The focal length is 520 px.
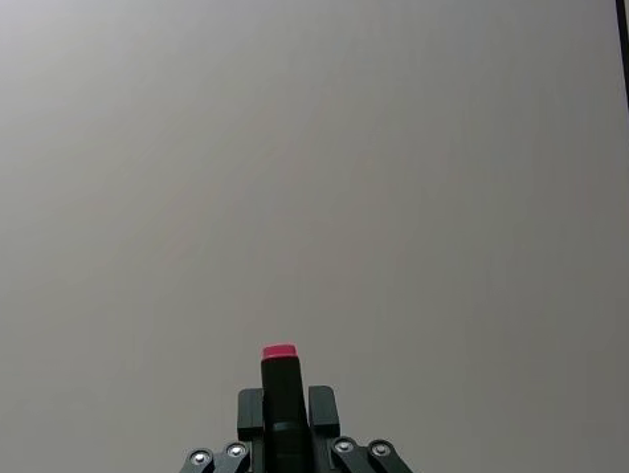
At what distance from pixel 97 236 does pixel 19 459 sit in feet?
0.865

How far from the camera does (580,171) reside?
309 millimetres

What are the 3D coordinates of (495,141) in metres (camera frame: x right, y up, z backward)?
(0.108, 0.057, -0.323)

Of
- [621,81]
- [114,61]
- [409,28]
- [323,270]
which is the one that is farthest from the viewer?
[114,61]

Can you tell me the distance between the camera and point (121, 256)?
0.436 meters

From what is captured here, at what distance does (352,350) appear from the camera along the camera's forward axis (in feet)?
1.214

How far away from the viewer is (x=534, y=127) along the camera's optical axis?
0.315 meters

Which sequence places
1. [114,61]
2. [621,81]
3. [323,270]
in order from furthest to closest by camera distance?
1. [114,61]
2. [323,270]
3. [621,81]

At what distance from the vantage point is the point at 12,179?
0.475m

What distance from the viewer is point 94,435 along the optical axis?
0.467 metres

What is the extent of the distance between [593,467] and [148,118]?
0.392 meters

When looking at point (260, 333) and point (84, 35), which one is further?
point (84, 35)

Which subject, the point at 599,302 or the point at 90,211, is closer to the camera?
the point at 599,302

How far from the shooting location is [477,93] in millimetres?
324

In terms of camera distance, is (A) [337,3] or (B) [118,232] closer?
(A) [337,3]

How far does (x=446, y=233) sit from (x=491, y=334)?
6.9 cm

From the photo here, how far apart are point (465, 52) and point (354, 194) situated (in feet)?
0.362

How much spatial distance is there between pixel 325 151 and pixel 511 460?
23.5cm

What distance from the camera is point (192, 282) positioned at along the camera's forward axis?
41.4 centimetres

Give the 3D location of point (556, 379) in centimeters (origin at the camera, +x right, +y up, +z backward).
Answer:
(14.6, -8.7, -32.4)

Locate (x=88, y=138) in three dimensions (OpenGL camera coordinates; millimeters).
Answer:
(-196, 85, -438)

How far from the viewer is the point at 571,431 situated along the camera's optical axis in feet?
1.063

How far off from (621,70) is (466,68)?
0.080 metres
